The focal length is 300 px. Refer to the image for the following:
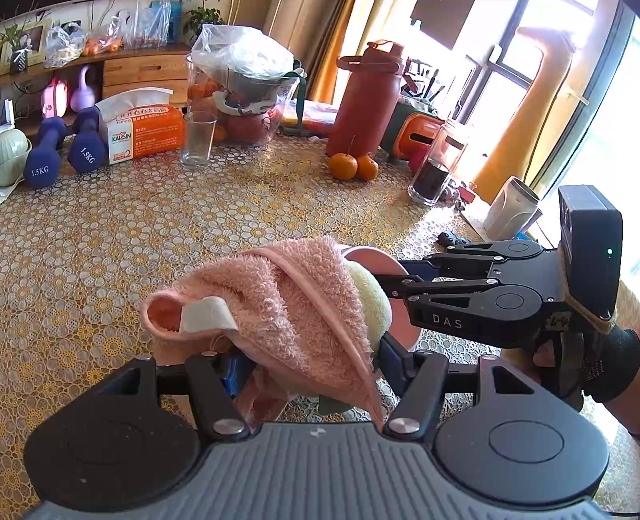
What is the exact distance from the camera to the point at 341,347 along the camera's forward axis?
115 millimetres

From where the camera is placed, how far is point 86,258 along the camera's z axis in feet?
0.830

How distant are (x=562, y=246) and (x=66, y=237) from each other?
0.479m

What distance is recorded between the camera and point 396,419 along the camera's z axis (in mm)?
62

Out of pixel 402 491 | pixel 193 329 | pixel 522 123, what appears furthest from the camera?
pixel 522 123

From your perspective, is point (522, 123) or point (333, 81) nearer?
point (522, 123)

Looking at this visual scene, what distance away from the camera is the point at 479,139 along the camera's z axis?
2388 mm

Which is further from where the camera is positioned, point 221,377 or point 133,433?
point 221,377

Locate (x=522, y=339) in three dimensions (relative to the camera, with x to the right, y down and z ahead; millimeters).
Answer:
(111, 39, 130)

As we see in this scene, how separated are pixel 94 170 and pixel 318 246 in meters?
0.431

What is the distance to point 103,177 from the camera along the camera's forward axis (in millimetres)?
343

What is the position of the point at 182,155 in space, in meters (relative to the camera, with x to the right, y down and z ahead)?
(-0.206, -0.171, 0.407)

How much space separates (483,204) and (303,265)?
2.462 ft

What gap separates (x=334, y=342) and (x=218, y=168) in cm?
40.4

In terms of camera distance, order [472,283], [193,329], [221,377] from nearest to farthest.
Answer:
[221,377] → [193,329] → [472,283]

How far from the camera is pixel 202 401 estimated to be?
0.224 ft

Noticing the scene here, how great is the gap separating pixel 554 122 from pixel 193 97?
1191 mm

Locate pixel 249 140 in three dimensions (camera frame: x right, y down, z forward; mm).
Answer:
(-122, -231, 506)

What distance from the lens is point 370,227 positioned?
17.41 inches

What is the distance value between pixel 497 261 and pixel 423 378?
156 mm

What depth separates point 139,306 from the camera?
0.800 feet

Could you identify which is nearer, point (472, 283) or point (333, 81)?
point (472, 283)

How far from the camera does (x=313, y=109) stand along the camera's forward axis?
2.061ft
